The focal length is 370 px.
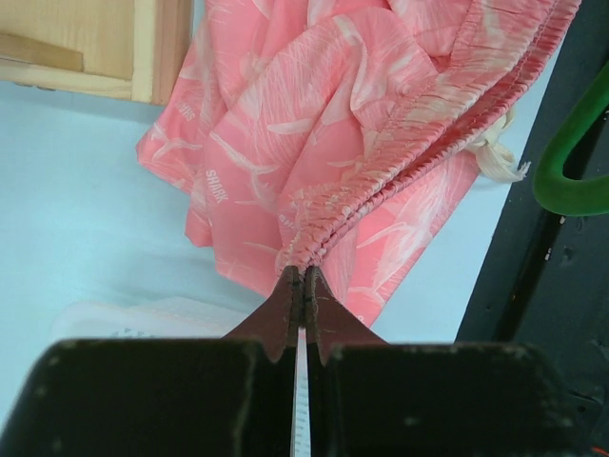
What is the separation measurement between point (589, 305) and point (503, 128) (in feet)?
0.50

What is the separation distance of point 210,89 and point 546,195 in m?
0.23

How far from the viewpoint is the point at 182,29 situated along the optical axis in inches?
10.88

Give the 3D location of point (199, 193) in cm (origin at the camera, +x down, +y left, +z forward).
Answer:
(-2.9, 8.3, 28.3)

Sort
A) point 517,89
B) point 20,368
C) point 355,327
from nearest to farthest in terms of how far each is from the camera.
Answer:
point 355,327 → point 517,89 → point 20,368

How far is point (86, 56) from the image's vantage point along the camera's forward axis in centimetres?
30.7

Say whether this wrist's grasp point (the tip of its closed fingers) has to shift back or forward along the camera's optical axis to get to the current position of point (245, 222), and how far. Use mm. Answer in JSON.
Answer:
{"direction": "forward", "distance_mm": 125}

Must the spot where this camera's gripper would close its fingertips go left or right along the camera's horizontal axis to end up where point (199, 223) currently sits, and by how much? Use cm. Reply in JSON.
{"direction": "left", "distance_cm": 8.2}

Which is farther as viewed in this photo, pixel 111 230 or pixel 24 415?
pixel 111 230

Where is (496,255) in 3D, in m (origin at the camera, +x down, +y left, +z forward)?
(0.020, -0.151, 0.297)

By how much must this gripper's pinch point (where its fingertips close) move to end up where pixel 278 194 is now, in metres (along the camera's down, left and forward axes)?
(-0.044, 0.019, 0.114)

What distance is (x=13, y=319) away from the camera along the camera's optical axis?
0.40 meters

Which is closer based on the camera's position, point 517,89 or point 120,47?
point 517,89

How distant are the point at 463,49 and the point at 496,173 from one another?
0.10m

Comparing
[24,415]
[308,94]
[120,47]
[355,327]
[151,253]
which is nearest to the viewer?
[24,415]

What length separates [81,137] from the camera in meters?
0.33

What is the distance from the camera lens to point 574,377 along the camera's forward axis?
0.30m

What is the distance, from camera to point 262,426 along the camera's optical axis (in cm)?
4.5

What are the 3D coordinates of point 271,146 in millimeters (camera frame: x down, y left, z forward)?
(-59, 25, 258)

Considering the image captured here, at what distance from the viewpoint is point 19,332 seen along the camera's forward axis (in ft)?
1.34

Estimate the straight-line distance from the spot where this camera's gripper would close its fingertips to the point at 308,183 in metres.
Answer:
0.11

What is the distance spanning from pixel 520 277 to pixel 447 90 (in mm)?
185

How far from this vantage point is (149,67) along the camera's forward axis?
0.831 feet

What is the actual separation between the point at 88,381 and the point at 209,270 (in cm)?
31.7

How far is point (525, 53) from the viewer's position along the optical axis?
18.4 centimetres

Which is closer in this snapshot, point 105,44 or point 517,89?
point 517,89

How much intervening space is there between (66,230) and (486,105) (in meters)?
0.38
